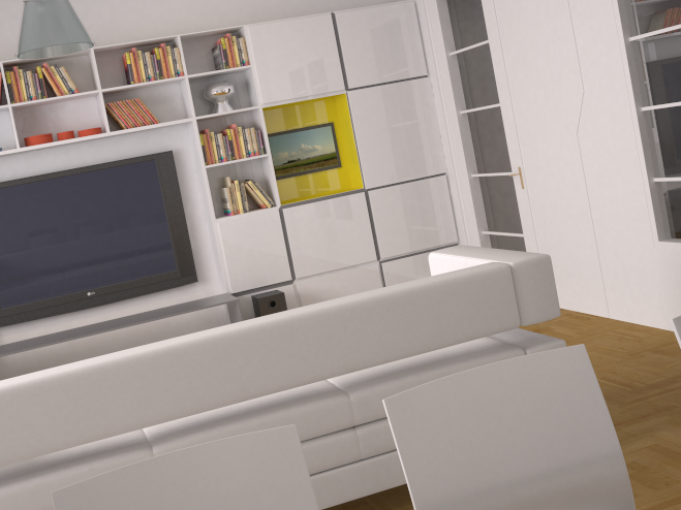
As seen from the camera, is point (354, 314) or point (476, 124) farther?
point (476, 124)

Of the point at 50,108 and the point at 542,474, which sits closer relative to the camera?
the point at 542,474

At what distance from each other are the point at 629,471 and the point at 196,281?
4353 mm

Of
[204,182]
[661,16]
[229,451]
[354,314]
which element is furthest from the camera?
[204,182]

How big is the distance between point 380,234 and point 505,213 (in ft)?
3.57

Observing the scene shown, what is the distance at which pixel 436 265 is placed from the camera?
170 inches

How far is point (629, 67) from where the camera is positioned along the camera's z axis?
526 cm

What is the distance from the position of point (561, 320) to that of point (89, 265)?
3.52 meters

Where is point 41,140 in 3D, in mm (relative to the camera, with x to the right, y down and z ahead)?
(-2231, -850, 6696)

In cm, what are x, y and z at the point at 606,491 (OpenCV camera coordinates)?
(55, 49, 198)

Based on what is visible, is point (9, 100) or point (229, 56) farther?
point (229, 56)

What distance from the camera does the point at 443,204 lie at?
7.74 metres

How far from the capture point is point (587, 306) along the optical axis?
6229mm

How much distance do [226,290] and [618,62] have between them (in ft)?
11.2

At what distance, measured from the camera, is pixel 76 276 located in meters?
6.99

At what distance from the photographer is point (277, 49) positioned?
7.18 meters

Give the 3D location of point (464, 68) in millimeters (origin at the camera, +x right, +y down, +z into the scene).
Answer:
(1015, -1529, 7485)

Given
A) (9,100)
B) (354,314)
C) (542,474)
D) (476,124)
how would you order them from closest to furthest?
(542,474) → (354,314) → (9,100) → (476,124)

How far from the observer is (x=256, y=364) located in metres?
3.33

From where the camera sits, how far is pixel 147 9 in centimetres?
720

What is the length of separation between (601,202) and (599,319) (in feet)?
2.54

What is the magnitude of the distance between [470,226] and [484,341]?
372 cm

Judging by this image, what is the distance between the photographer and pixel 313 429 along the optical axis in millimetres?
3427
